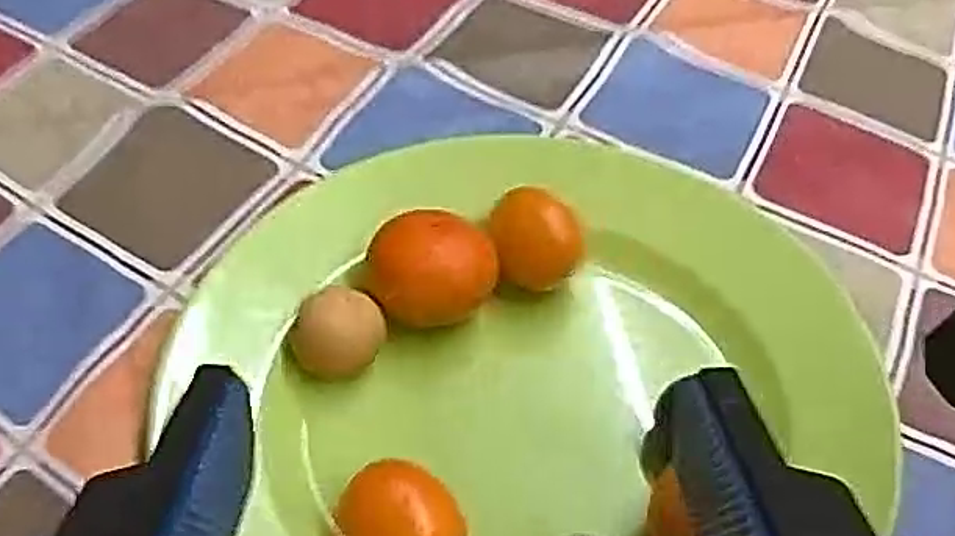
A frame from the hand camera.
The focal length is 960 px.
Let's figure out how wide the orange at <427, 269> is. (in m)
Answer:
0.042 m
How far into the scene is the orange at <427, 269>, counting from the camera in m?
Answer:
0.289 m
